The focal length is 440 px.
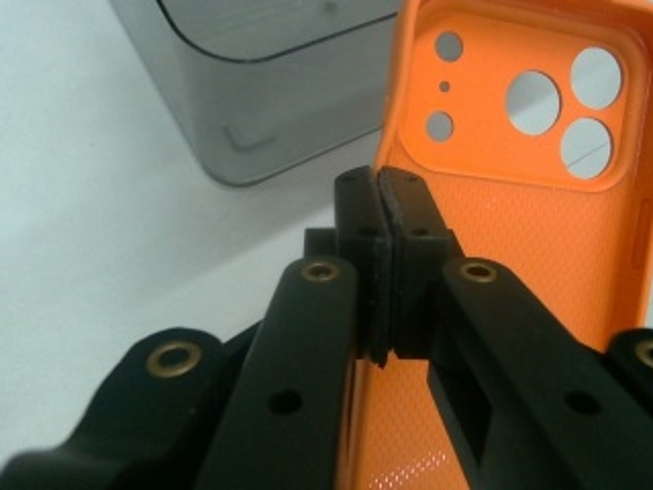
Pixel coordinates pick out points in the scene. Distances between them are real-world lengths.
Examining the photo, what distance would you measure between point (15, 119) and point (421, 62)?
19.6 centimetres

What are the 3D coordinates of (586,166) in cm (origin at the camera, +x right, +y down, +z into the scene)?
(16.3, -4.9, 26.9)

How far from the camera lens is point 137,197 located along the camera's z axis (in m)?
0.214

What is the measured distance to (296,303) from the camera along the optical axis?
66 mm

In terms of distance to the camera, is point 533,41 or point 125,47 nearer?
point 533,41

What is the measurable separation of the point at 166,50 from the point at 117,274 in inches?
4.05

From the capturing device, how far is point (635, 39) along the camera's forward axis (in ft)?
0.424

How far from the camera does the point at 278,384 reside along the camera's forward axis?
52 millimetres

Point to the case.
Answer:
[535,266]

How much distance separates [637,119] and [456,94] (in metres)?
0.062

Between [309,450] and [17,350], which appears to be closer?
[309,450]

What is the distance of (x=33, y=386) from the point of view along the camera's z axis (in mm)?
184

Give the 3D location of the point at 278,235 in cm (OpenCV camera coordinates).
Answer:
(-2.3, -0.5, 22.1)

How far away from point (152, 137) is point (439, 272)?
189 millimetres

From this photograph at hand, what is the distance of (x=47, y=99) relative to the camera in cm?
22.0

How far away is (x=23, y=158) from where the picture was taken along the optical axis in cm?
21.0

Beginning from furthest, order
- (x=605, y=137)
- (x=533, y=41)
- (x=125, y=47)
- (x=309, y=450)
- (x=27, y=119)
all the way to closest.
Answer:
1. (x=605, y=137)
2. (x=125, y=47)
3. (x=27, y=119)
4. (x=533, y=41)
5. (x=309, y=450)

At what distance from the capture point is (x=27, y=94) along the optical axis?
0.219 m
